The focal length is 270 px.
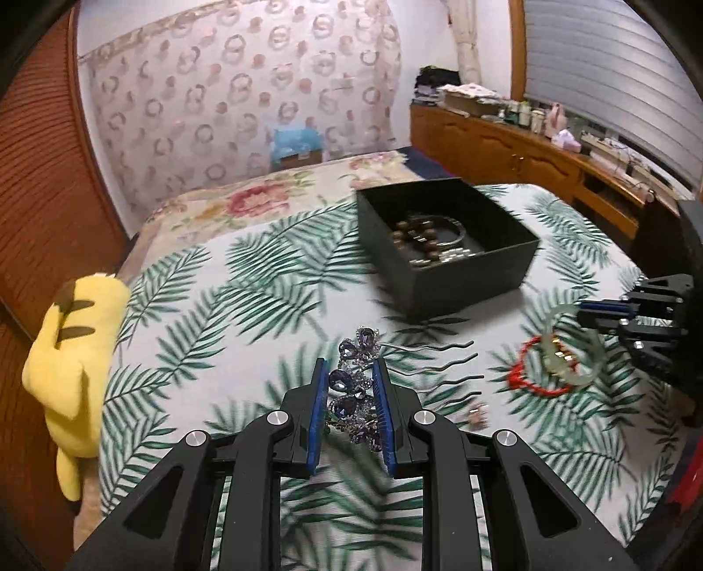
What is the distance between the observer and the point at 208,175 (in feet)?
5.467

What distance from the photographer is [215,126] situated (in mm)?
1442

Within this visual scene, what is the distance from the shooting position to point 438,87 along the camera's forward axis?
1.492m

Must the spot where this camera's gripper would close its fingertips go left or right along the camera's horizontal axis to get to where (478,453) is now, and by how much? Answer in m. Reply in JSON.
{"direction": "right", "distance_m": 0.039}

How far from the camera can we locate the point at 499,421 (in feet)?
0.476

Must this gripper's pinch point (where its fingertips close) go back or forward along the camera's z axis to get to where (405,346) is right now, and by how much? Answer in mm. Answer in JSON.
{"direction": "forward", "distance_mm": 62}

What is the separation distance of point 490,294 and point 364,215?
13.1 cm

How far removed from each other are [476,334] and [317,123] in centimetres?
206.4

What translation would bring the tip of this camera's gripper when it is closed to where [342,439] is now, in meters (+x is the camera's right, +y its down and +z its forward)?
(-0.005, 0.051, 0.019)

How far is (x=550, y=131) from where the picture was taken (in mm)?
1011

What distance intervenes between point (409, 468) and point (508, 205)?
0.391 m

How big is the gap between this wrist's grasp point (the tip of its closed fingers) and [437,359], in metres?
0.082

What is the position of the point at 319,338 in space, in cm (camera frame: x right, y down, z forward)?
(-2.4, 3.0, 20.2)

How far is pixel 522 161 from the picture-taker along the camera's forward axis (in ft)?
3.670

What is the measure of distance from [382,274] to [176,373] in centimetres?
19.6

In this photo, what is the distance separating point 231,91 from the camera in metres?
1.315

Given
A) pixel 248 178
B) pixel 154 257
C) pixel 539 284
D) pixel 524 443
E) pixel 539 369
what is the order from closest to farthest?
1. pixel 524 443
2. pixel 539 369
3. pixel 539 284
4. pixel 154 257
5. pixel 248 178

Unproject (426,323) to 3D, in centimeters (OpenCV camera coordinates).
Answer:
(5.9, 1.9, 20.5)

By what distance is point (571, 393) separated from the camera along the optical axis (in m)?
0.146

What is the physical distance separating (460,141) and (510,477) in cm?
196.3

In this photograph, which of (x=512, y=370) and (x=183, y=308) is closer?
(x=512, y=370)

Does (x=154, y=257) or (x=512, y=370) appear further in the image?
(x=154, y=257)

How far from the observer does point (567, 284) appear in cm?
22.3

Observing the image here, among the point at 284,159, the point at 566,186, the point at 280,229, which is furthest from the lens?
the point at 284,159

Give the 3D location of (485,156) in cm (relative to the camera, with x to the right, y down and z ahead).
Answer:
(83.2, -88.4, 135.9)

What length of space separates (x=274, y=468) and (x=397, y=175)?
1.254 metres
